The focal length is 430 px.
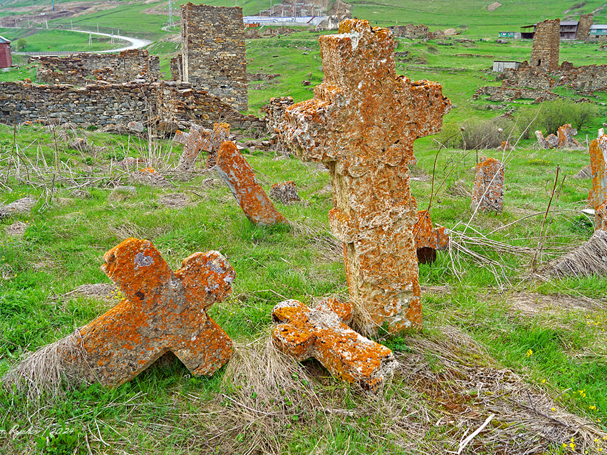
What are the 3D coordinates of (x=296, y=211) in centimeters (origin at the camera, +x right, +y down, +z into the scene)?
(-12, -28, 740)

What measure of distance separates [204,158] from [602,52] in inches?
2177

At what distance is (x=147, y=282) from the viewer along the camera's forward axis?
121 inches

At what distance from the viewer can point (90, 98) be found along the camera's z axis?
52.4ft

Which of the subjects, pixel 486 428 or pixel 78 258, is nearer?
pixel 486 428

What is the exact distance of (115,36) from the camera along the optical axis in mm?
67980

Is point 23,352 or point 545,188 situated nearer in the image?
point 23,352

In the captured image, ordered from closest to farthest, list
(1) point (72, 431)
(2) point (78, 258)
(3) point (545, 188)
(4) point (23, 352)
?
(1) point (72, 431) → (4) point (23, 352) → (2) point (78, 258) → (3) point (545, 188)

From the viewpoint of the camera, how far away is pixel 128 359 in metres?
3.13

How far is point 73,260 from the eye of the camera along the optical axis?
5348 mm

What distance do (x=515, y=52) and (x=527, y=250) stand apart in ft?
169

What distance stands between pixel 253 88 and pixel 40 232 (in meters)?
27.8

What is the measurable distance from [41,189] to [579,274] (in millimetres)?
8725

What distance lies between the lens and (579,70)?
105 ft

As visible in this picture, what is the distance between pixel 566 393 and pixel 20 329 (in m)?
4.47

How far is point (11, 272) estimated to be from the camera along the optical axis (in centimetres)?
496

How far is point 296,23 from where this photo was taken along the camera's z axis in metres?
77.4

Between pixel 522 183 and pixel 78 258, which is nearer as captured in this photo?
pixel 78 258

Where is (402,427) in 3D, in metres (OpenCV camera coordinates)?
(0.67, 1.36, 2.88)

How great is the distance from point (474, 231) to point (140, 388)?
4.94 m

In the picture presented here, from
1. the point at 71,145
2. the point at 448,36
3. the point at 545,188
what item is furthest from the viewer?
the point at 448,36

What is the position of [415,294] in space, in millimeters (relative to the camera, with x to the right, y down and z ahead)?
(1016, 608, 3841)

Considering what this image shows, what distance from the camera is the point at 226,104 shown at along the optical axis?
1704 cm
